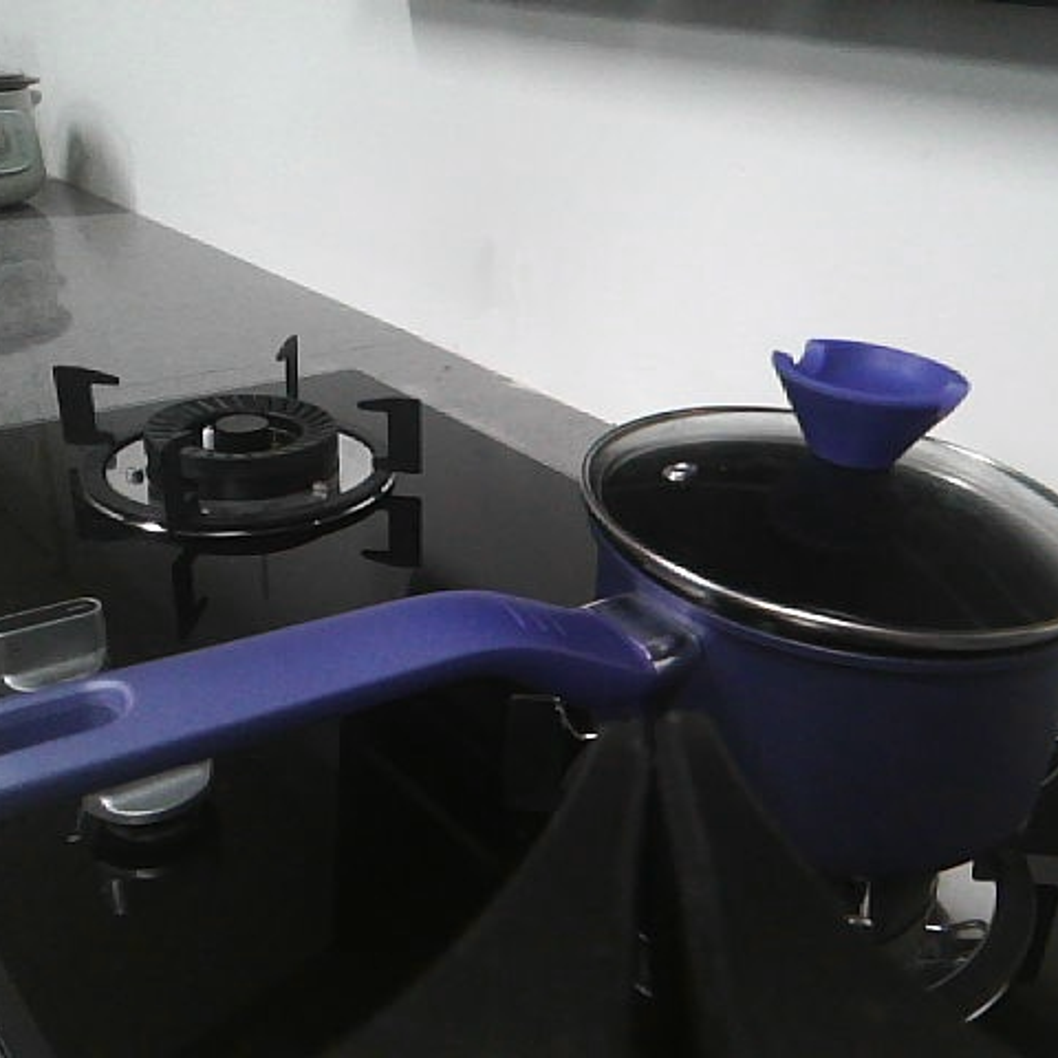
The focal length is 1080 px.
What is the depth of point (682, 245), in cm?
72.7
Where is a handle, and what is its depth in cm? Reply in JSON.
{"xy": [95, 732], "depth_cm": 21.6}
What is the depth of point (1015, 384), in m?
0.584
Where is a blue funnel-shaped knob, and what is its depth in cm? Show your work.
Position in the image: (865, 397)
Edge pixels: (785, 392), (939, 420)
Size in the image = √((939 − 785)² + (420 − 392)²) = 157 px
Real size ≈ 4.7 cm
Distance = focal length × real size ÷ size in the image = 1080 × 4.7 ÷ 157 = 32.3 cm
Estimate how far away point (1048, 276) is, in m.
0.556
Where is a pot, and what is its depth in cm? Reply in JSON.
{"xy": [869, 596], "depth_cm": 30.0}
